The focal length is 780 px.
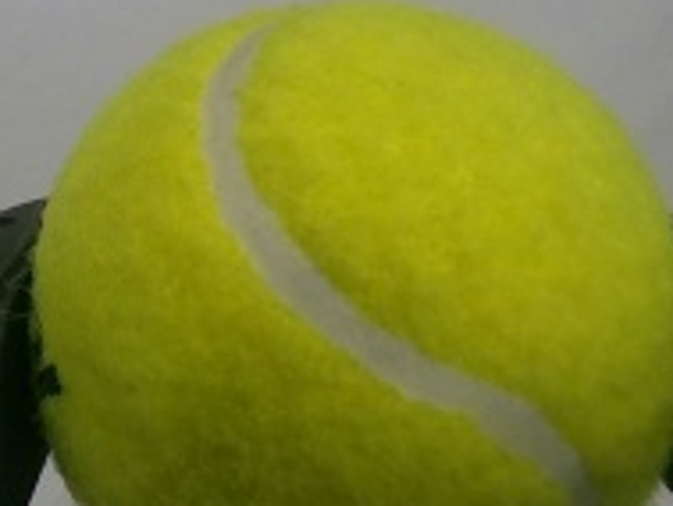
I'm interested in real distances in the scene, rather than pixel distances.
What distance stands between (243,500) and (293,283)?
0.016 metres

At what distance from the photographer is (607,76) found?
0.313 meters

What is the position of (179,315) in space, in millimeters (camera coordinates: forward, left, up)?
(52, 11, -4)

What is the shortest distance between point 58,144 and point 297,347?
0.659ft

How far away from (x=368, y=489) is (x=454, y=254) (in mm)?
17

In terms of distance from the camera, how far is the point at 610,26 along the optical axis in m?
0.321

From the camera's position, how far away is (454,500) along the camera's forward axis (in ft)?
0.174

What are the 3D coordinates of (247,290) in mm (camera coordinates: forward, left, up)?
(50, 6, -2)

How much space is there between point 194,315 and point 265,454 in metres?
0.011

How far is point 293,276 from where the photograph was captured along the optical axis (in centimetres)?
5.1

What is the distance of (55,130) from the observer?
0.230 meters

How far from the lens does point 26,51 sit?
0.235 meters

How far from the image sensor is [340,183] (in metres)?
0.052

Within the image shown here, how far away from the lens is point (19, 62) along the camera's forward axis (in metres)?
0.233

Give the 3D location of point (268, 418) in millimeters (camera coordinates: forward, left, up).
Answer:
(52, 5, -11)

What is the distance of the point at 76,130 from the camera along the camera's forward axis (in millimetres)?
233

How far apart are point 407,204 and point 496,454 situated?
0.018 m

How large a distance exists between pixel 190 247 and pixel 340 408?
0.014 m
